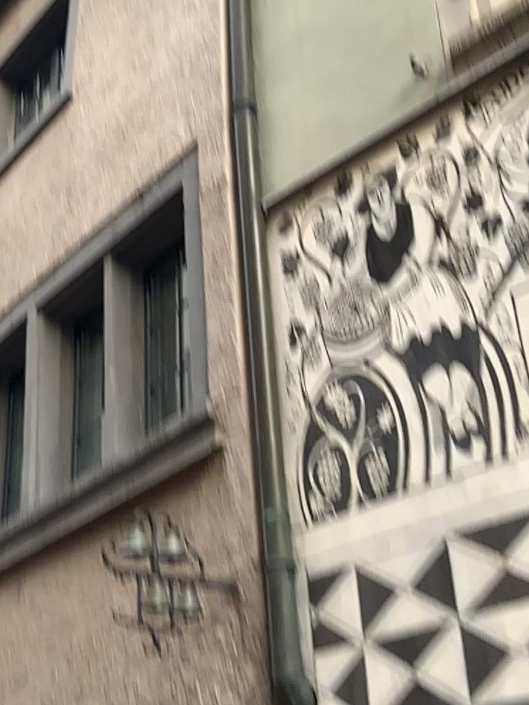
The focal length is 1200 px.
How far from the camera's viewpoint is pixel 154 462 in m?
4.57

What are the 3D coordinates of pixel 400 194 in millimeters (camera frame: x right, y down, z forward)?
(507, -592, 4480)

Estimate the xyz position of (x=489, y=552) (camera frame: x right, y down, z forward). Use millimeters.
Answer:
(698, 616, 3838)

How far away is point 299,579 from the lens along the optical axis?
4.37 metres

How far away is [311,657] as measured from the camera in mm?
4244

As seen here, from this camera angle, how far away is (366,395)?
4357mm

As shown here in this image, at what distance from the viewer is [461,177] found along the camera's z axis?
429 centimetres

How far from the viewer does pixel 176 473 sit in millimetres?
4594

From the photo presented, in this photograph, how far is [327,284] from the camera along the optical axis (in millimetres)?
4649

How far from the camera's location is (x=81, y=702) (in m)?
5.10

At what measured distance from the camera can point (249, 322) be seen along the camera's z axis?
16.0 feet
